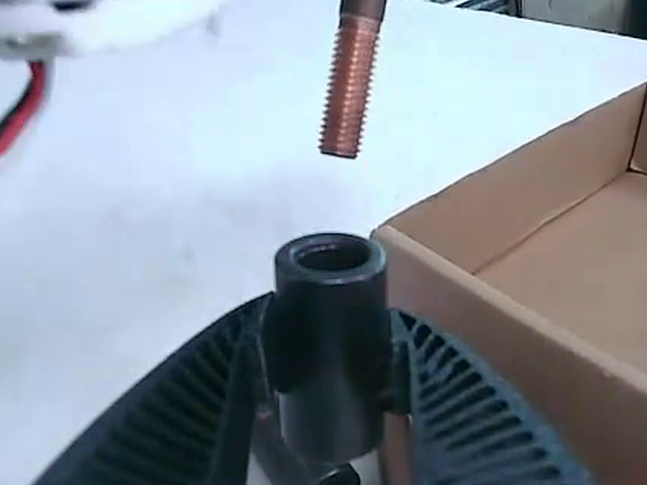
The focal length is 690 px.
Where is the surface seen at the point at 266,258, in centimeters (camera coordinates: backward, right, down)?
(-25.7, -2.1, 0.6)

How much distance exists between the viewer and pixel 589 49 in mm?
415

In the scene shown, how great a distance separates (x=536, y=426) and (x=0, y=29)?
0.082 meters

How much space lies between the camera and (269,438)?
17.6 centimetres

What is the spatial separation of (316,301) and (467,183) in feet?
0.368

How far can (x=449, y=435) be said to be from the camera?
0.094 m

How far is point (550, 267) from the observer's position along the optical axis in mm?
232

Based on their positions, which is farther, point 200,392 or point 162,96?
point 162,96

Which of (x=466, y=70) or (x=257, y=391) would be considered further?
(x=466, y=70)

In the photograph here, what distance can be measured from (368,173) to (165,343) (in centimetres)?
12.4

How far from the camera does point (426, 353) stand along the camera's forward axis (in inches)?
4.41

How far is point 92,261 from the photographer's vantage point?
0.865ft

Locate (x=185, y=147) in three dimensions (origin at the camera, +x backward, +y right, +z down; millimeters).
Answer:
(-337, -67, -47)

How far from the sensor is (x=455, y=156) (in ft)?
1.018

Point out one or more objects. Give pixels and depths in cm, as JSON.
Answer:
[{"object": "upright black sleeve", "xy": [330, 331], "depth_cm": 11.3}]

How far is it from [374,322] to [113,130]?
0.910 ft

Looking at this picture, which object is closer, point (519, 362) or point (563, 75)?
point (519, 362)

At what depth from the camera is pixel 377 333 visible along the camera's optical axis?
0.117 meters
